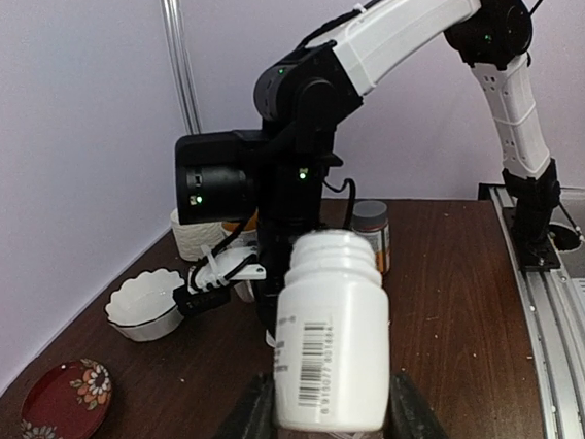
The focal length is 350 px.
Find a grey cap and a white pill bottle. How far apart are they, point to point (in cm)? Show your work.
Grey cap: at (371, 213), depth ≈ 47.1 cm
White pill bottle: at (332, 356), depth ≈ 7.7 cm
Offset in the image plane ≈ 6.7 cm
Depth offset = 47.1 - 7.7 = 39.4 cm
Total distance = √(offset in the image plane² + depth offset²) = √(6.7² + 39.4²) = 40.0 cm
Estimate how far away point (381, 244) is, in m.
0.49
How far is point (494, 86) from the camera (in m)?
0.37
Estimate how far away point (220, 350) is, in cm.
41.5
